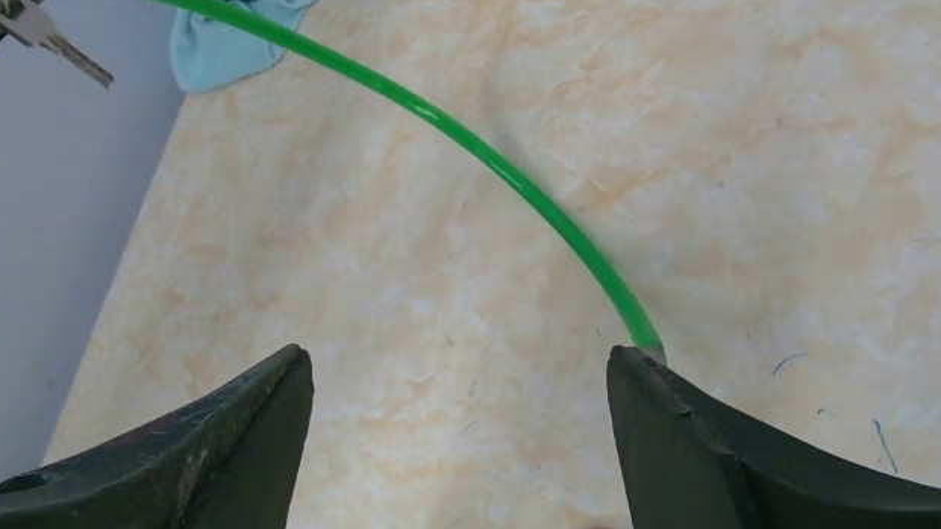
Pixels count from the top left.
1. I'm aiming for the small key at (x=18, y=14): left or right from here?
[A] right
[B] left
B
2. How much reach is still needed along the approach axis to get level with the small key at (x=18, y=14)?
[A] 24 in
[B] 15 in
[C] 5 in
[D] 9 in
C
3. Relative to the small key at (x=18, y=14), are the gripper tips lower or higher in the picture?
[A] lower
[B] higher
A
